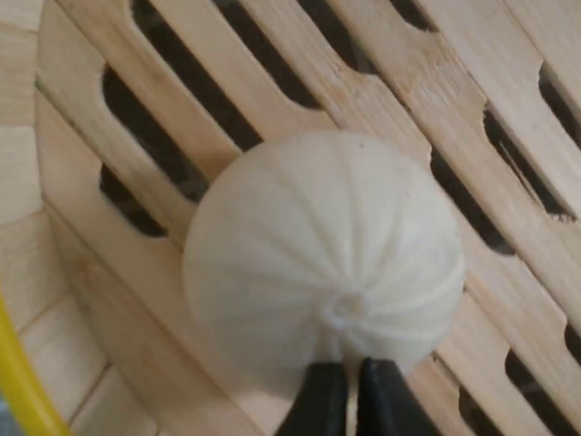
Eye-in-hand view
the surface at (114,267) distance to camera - 14.0 cm
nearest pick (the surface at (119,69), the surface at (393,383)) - The surface at (393,383)
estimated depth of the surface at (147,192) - 13.8 cm
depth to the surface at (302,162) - 11.3 cm
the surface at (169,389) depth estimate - 14.5 cm
